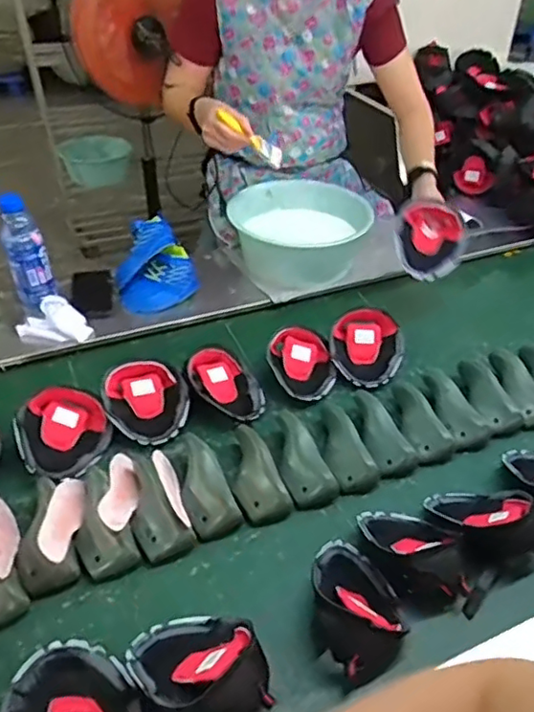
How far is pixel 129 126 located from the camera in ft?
7.88

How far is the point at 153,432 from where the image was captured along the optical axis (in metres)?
0.95

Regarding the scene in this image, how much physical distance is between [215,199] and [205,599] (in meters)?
1.01

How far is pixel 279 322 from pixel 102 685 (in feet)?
2.55

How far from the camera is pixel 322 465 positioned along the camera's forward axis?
2.840 feet

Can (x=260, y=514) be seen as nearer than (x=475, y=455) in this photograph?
Yes

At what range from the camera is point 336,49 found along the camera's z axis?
1295 mm

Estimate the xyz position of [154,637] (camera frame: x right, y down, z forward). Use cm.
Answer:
(-13.4, 33.6, 68.3)

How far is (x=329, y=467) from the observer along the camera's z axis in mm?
896

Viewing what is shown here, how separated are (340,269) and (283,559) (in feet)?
2.37

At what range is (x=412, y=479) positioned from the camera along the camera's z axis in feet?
2.98

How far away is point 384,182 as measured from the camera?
1946 millimetres

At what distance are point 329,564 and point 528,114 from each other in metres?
1.61

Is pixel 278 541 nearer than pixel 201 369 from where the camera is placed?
Yes

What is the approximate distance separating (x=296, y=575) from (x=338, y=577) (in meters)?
0.07

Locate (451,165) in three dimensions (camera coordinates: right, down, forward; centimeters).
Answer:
(54.9, -56.0, 179.0)

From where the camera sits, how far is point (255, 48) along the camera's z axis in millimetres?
1272

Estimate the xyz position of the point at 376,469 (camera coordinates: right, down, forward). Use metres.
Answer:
(0.166, 0.173, 0.877)

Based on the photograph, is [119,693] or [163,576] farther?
[163,576]

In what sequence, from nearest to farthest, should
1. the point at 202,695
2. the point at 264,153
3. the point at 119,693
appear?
the point at 202,695 < the point at 119,693 < the point at 264,153

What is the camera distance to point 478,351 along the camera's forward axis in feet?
3.88

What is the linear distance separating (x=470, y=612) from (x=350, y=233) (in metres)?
0.95

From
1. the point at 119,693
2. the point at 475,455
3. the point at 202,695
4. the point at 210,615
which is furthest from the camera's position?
the point at 475,455
